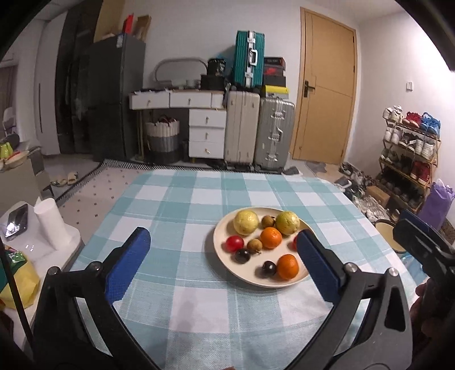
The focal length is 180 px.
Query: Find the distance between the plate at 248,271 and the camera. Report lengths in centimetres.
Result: approximately 32 cm
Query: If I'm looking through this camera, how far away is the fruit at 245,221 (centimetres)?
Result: approximately 39 cm
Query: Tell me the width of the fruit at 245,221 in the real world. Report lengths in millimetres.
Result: approximately 61 mm
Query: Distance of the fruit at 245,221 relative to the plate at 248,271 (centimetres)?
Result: approximately 12 cm
